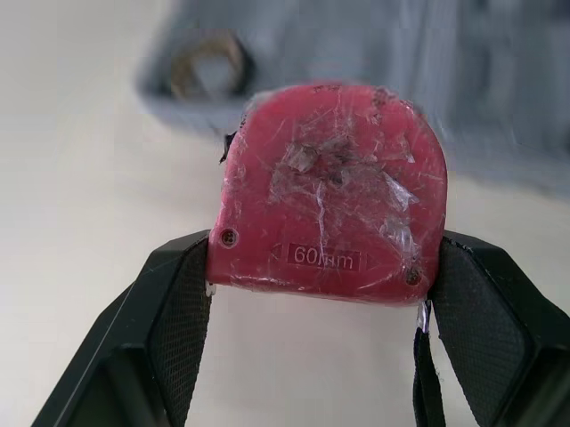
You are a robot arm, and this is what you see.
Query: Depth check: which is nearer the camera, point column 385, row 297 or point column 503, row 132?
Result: point column 385, row 297
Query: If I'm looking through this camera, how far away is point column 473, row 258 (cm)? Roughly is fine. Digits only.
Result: 8
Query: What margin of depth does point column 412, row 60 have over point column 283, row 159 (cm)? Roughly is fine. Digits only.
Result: 7
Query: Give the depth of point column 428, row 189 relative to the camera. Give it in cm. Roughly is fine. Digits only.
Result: 9
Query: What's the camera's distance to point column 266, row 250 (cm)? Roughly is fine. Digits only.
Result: 9
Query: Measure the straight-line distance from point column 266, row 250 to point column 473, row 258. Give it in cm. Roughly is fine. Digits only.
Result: 5
